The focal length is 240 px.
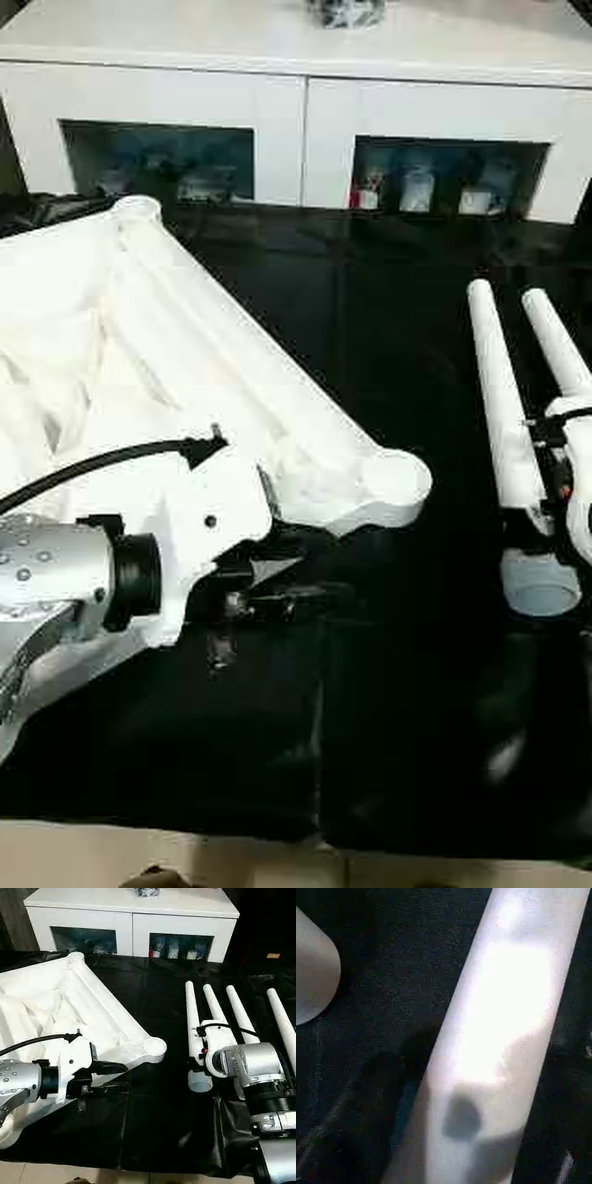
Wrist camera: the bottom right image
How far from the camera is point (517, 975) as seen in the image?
7.8 cm

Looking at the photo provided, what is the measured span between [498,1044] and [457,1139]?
0.105 feet

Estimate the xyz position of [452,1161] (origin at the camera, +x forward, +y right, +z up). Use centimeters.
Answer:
(7.4, 0.3, -3.9)

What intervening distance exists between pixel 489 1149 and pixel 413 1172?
0.025 metres

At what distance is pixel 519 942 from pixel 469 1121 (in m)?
0.060

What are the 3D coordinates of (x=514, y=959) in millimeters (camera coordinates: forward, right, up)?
(79, 23, 25)

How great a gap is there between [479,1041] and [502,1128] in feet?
0.094

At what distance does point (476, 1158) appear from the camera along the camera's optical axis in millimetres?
74

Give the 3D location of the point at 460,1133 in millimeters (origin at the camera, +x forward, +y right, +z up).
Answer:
(74, 5, -30)

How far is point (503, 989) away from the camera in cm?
7.7

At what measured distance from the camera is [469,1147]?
74 millimetres

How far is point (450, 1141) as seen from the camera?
0.244 ft

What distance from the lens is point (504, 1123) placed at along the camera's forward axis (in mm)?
75

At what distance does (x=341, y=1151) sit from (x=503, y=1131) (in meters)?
0.046

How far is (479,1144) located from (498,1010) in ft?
0.139

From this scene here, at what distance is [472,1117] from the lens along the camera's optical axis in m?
0.074

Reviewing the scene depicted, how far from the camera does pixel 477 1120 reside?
7.4 centimetres

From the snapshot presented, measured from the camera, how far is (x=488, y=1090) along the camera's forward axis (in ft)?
0.241
